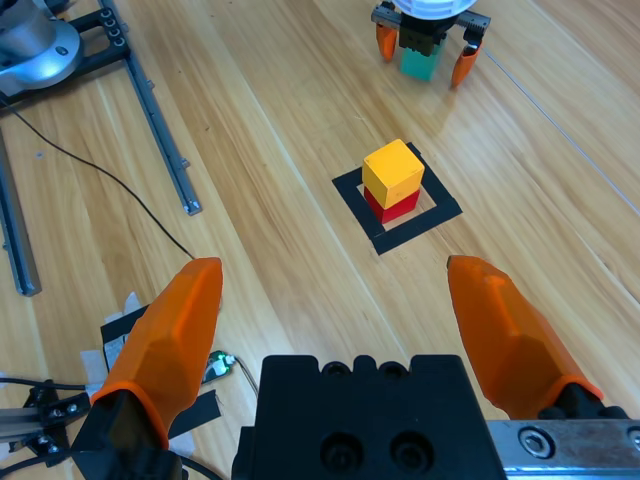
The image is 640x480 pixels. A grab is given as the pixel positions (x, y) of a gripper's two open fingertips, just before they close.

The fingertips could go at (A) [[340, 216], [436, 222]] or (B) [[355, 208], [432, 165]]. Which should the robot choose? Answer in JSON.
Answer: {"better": "B", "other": "slips"}

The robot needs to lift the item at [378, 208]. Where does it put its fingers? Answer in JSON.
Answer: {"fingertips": [[353, 172], [428, 189]]}

